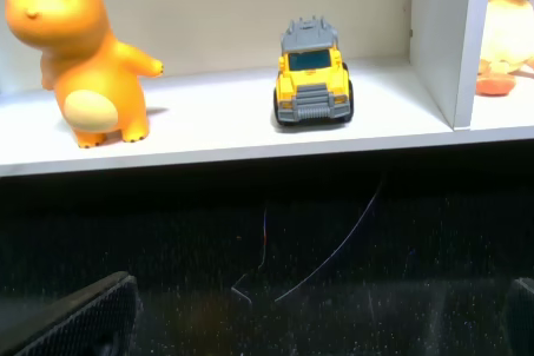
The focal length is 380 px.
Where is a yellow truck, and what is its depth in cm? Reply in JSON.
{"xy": [312, 77], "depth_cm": 29.4}
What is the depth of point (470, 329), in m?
0.254
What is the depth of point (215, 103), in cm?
38.4
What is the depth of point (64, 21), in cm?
26.8
